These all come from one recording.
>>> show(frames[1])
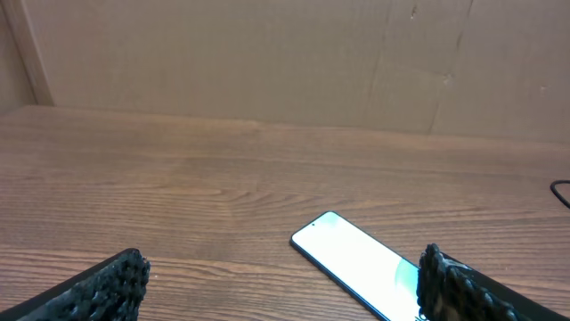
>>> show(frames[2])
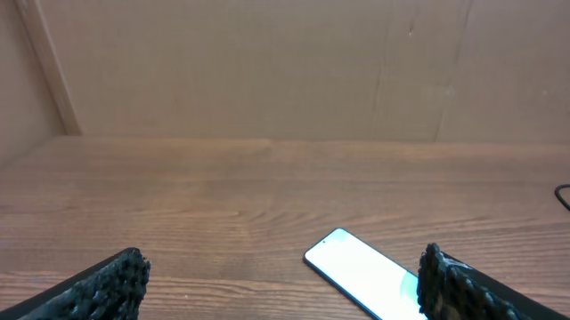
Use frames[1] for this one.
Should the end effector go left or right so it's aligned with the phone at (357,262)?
right
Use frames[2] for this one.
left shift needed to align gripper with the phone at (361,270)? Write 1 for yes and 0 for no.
0
